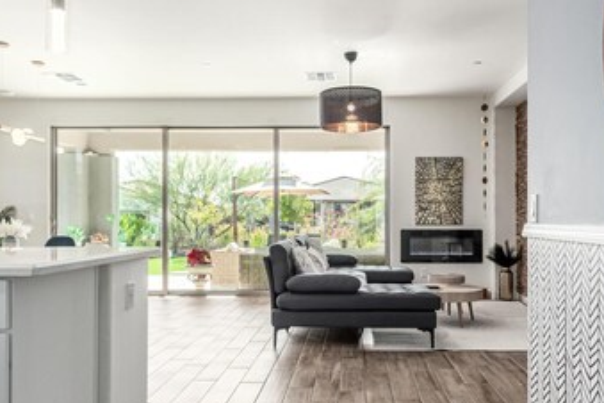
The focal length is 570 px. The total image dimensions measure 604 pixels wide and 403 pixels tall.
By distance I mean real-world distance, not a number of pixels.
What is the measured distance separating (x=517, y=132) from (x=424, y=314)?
3.99 m

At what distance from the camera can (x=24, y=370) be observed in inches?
77.1

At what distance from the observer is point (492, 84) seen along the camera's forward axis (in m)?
7.25

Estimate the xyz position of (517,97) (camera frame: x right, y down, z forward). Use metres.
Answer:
(2.71, -1.30, 7.10)

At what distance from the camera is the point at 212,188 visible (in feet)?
27.3

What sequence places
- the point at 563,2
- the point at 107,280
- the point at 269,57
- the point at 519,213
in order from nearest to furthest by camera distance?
the point at 563,2 → the point at 107,280 → the point at 269,57 → the point at 519,213

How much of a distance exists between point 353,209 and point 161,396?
5.05 meters

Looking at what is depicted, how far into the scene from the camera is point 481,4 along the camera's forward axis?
15.1 ft

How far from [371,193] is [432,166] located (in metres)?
0.92

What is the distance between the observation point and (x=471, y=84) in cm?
724

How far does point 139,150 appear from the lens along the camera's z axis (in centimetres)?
841

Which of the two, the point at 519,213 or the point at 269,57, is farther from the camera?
the point at 519,213

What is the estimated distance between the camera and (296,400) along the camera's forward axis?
3.28 meters

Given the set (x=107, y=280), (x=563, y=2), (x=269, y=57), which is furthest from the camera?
(x=269, y=57)

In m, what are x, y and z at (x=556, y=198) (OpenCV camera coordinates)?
(1.02, -0.01, 2.23)

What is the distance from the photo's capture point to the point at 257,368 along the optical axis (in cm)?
406

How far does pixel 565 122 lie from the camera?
2142mm

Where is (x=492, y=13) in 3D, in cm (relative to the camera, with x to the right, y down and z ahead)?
(161, -157, 480)

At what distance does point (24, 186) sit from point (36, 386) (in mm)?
7095

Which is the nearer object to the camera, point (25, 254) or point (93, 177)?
point (25, 254)

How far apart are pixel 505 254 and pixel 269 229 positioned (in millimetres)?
3248

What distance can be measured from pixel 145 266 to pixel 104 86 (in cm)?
526
